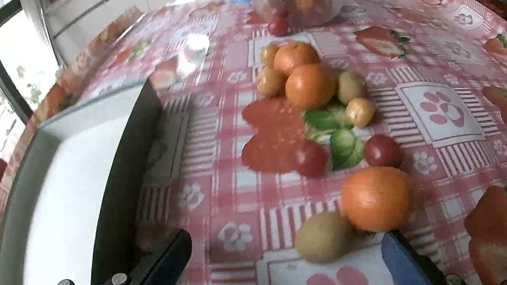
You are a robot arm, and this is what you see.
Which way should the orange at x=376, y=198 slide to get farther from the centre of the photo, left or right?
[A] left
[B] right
B
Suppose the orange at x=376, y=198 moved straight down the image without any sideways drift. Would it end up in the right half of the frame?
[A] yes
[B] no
A
